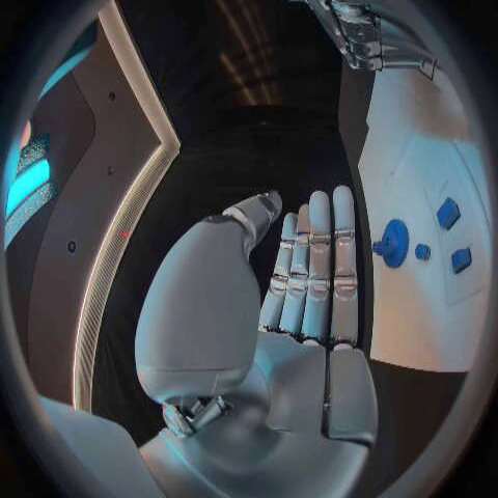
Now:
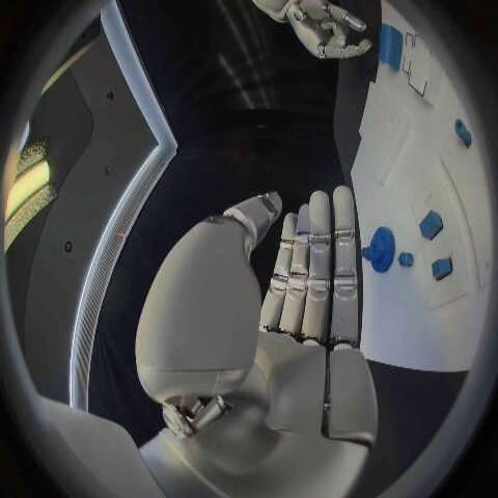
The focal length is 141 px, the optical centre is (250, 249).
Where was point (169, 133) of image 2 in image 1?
[172, 132]
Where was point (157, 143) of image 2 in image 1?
[159, 142]
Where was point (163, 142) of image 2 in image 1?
[166, 141]
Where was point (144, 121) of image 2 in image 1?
[146, 121]
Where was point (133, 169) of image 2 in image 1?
[135, 169]
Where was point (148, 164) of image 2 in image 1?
[151, 163]
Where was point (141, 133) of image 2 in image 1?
[143, 132]
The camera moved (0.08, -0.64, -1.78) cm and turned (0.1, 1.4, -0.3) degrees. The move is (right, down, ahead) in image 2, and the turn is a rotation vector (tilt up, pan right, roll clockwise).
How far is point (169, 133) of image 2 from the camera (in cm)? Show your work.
Match in image 1: (172, 132)
Lens distortion: too large to triangulate
Estimated depth: about 134.5 cm
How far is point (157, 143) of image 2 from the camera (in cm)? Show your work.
Match in image 1: (159, 142)
Lens distortion: too large to triangulate
Estimated depth: about 131.9 cm
